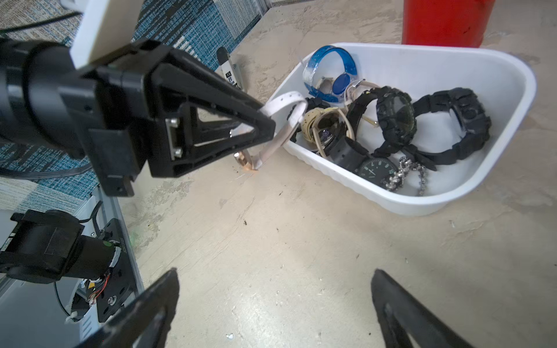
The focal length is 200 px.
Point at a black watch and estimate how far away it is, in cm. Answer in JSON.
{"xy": [351, 156], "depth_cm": 19.2}
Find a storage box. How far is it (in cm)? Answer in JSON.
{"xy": [422, 70], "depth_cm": 22.7}
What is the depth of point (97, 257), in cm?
34.4
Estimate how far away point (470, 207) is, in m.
0.186
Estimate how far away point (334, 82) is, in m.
0.312
